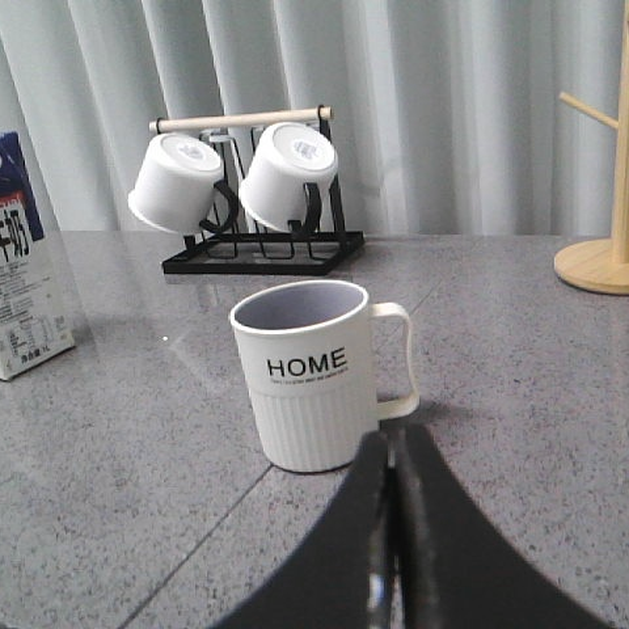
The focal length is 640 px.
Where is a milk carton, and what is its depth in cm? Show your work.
Pixel: (16, 315)
Opposite edges: (20, 152), (20, 371)
Size in pixels = 371 - 152 = 219 px
Physical size: about 18.8 cm
Distance from the camera = focal length * physical size / size in pixels = 640 * 18.8 / 219 = 54.9 cm
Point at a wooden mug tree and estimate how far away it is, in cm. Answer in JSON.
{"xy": [619, 265], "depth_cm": 62.8}
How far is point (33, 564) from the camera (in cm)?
34.6
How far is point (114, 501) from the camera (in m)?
0.39
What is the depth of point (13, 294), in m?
0.55
